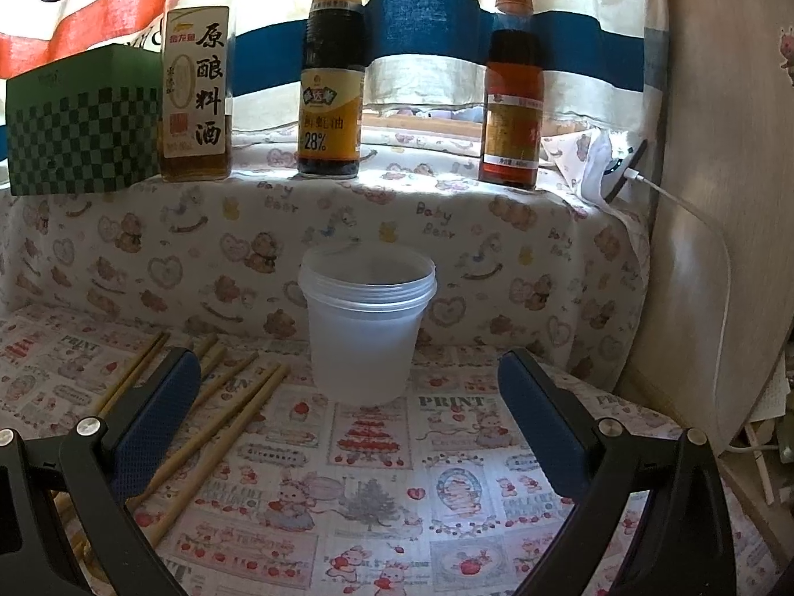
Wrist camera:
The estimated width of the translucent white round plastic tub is 7.4 centimetres.
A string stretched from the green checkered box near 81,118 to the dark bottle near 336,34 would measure 24.1 centimetres.
